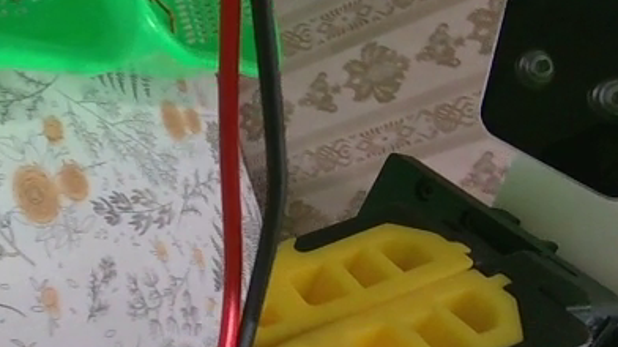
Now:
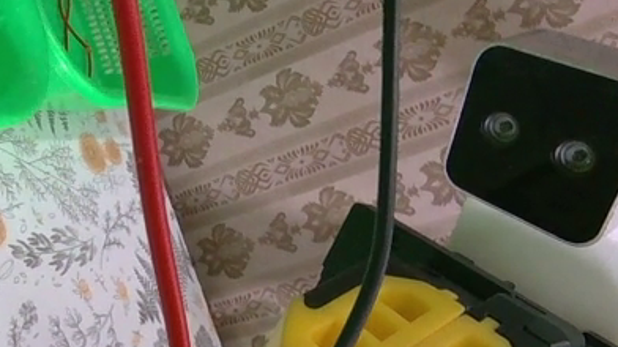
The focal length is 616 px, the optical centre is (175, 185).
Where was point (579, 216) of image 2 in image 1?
moved
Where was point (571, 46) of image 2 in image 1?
moved
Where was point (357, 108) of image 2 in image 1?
[446, 83]
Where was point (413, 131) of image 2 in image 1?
hidden
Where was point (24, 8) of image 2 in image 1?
out of view
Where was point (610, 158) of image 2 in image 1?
moved
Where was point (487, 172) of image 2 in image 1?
moved
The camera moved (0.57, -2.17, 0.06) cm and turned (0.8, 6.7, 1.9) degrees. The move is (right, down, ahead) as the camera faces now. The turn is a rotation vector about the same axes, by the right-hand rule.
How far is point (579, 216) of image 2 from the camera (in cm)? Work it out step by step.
Same point in image 1: it moved, so can't triangulate
Depth by eye ~ 14.5 cm
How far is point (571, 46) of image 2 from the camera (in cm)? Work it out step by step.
Same point in image 1: it moved, so can't triangulate
Depth by eye ~ 14.7 cm
